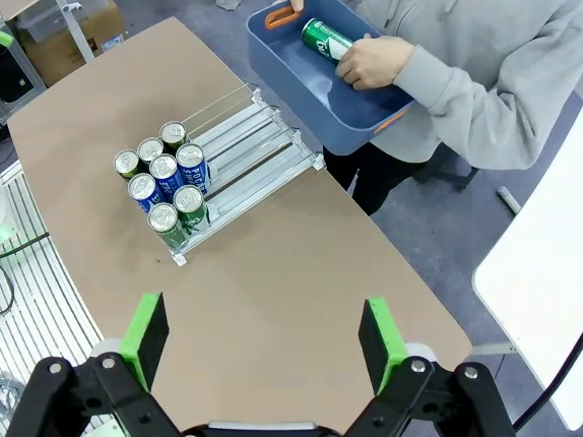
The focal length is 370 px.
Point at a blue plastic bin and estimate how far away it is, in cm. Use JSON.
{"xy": [335, 127], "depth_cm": 54.3}
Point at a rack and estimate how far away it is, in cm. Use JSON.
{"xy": [254, 152], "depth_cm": 81.3}
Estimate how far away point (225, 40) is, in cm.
210.4
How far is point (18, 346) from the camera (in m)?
0.768
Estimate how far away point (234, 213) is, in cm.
75.6
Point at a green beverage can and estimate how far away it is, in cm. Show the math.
Pixel: (164, 221)
Edges: (158, 234), (178, 216)
Apparent span = sqrt((178 - 158)^2 + (234 - 216)^2) = 27 px
Actual span: about 4.6 cm
Depth = focal length * actual span / apparent span = 370 * 4.6 / 27 = 63.0 cm
